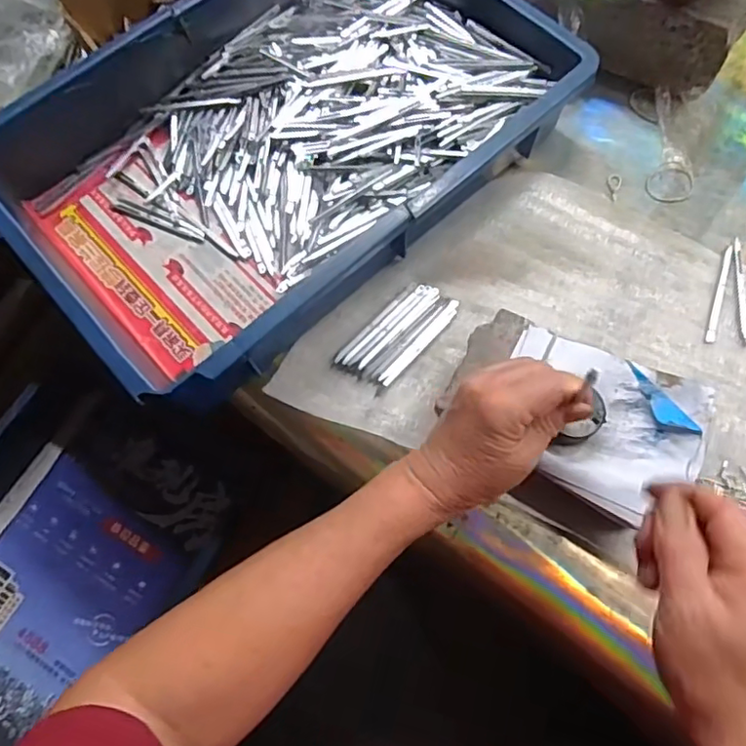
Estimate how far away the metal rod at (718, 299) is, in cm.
48.0
